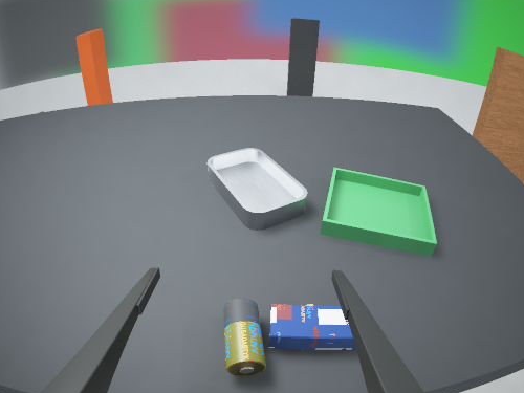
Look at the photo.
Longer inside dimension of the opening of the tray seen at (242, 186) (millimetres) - 116 mm
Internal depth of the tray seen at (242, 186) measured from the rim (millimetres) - 18 mm
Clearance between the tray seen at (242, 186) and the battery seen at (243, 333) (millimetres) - 99 mm
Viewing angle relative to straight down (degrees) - 54 degrees
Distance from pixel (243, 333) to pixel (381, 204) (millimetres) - 228 mm
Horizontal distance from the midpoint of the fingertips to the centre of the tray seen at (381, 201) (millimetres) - 205 mm
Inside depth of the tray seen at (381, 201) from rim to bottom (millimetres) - 14 mm
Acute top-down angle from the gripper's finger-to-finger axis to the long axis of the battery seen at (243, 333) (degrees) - 83 degrees
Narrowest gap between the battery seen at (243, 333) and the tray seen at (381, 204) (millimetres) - 113 mm
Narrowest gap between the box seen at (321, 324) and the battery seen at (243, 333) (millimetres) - 5 mm
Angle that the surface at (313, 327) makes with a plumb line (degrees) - 90 degrees
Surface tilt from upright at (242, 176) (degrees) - 90 degrees
